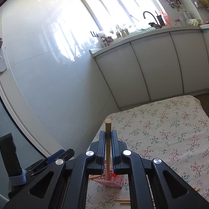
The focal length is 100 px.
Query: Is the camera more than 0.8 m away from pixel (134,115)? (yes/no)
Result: no
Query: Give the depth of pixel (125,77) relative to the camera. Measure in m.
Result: about 0.96 m
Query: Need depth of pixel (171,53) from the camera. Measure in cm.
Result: about 66 cm
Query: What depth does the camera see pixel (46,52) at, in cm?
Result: about 48 cm
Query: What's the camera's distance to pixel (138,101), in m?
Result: about 1.06 m
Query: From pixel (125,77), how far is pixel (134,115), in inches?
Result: about 21 in
